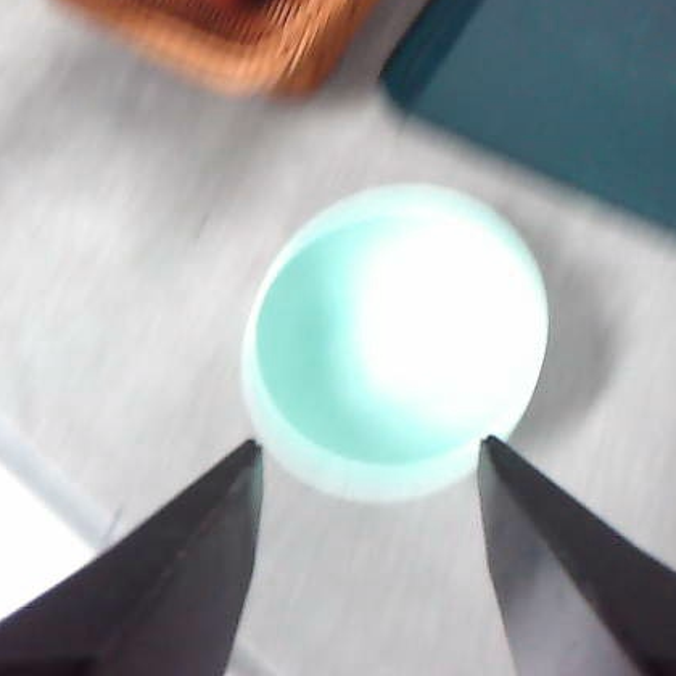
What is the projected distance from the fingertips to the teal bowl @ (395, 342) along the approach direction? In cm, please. approx. 18.7 centimeters
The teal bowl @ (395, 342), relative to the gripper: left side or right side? right
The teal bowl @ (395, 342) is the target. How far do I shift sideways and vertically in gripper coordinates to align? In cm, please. 1.2 centimeters to the right and 6.7 centimeters down
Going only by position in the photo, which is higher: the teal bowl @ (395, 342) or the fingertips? the teal bowl @ (395, 342)
